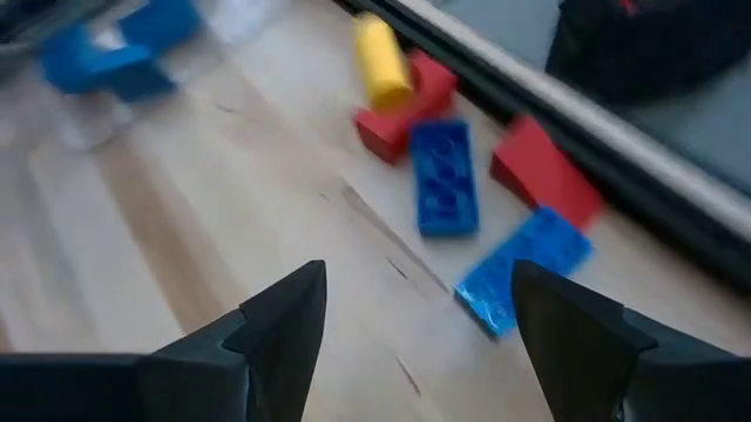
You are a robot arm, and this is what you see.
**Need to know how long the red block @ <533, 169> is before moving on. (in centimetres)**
6.4 cm.

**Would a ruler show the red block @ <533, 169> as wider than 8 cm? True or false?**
False.

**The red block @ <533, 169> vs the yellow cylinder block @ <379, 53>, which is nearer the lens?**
The red block.

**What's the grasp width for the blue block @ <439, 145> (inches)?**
1.2 in.

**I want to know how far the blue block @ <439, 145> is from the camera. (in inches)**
8.6 in.

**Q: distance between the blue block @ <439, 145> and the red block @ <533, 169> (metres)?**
0.053 m.

